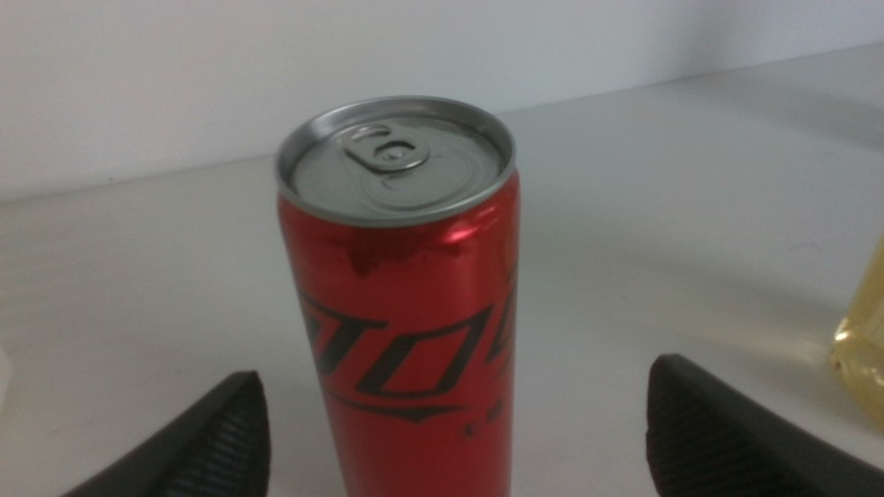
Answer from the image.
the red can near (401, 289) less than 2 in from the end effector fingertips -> Yes.
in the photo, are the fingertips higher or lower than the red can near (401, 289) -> Lower.
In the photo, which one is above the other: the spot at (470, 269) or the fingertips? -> The spot at (470, 269).
